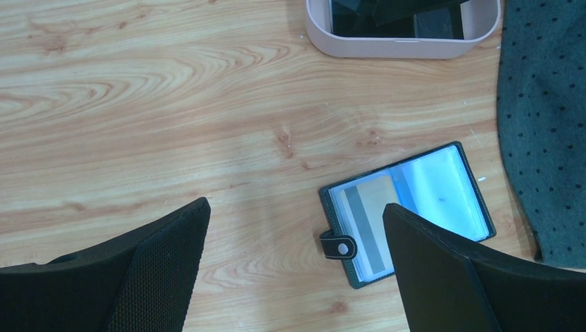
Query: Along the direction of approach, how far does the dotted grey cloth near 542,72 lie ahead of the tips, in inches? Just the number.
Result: 8.0
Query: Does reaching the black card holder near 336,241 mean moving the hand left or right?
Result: right
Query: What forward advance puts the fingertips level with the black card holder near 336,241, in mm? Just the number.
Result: 40
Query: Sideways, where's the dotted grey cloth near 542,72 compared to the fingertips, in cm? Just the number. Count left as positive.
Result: -25.7
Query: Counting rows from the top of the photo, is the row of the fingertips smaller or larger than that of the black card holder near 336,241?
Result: smaller
